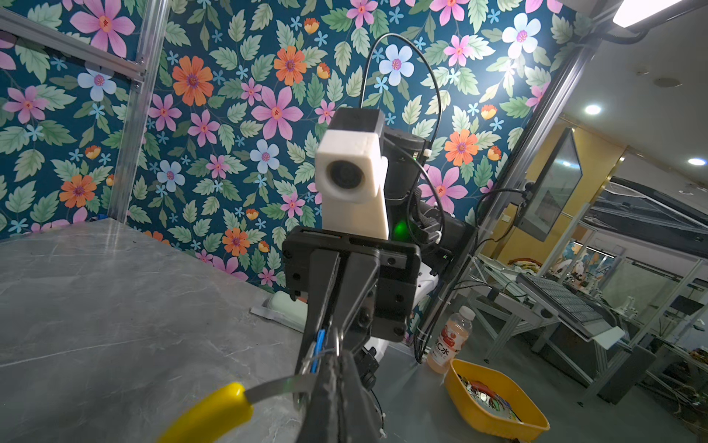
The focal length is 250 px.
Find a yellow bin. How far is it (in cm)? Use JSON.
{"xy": [488, 423], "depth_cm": 58.1}
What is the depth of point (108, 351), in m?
0.413
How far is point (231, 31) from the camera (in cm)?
64.7
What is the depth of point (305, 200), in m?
0.740
